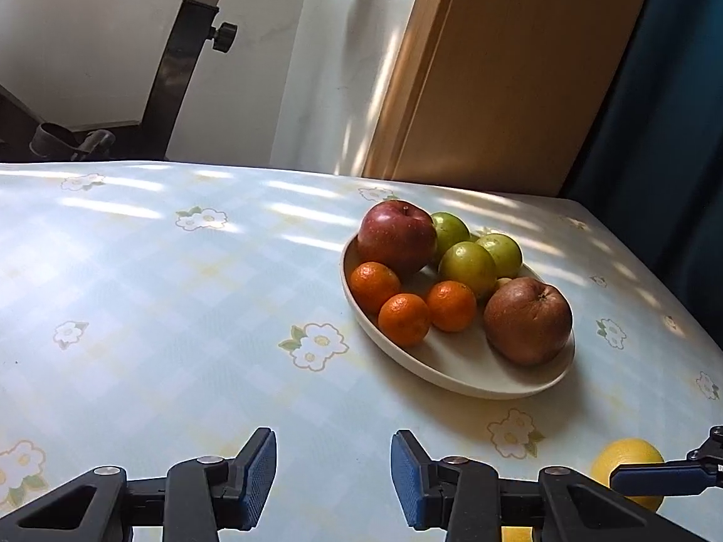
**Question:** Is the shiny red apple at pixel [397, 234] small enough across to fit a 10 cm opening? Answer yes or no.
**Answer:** Yes.

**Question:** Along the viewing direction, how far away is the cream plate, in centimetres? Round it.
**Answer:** The depth is 32 cm.

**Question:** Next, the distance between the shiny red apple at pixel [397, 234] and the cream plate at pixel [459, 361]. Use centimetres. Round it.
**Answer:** Looks like 10 cm.

